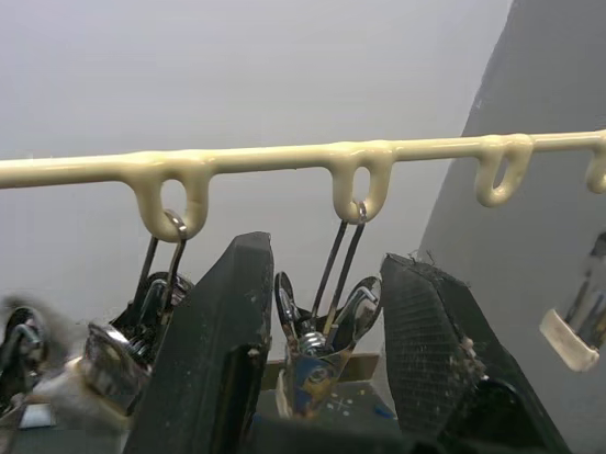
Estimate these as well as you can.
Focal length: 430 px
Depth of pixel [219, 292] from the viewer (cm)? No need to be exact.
about 8 cm
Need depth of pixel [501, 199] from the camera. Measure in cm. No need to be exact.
about 16 cm
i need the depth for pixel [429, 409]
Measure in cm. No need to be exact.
about 7 cm
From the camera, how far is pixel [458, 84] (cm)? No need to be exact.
about 79 cm
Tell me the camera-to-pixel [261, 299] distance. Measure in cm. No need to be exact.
about 7 cm
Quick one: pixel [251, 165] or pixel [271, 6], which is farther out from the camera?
pixel [271, 6]
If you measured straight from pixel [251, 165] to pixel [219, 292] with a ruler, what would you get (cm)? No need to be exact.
about 7 cm
